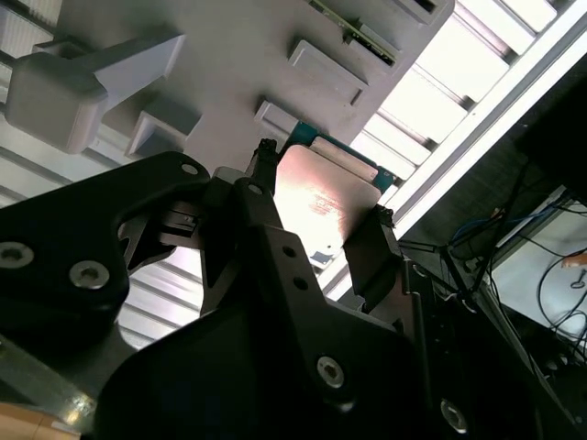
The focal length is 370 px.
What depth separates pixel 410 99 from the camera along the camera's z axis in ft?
0.891

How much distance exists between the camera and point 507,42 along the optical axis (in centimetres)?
24.9

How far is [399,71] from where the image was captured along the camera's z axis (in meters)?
0.253

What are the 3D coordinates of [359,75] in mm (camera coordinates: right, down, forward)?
(47, -100, 255)

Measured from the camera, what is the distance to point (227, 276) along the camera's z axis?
95 mm

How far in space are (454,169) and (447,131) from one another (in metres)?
0.034

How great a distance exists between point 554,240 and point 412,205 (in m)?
1.169

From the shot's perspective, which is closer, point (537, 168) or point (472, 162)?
point (472, 162)

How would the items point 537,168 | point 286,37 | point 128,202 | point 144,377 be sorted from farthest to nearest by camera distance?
1. point 537,168
2. point 286,37
3. point 128,202
4. point 144,377

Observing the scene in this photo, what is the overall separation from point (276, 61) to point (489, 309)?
1.097 meters

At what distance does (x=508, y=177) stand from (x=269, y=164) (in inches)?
52.79

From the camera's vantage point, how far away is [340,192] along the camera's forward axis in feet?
0.472

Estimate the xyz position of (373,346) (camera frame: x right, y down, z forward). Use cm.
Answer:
(1.8, 2.8, 8.0)

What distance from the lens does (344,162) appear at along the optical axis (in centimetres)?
13.5

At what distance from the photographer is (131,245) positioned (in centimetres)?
9.5

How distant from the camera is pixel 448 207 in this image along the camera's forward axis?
4.302ft

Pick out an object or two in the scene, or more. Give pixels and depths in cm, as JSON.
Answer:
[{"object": "cpu", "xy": [323, 196], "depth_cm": 14.9}]

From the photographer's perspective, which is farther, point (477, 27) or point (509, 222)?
point (509, 222)
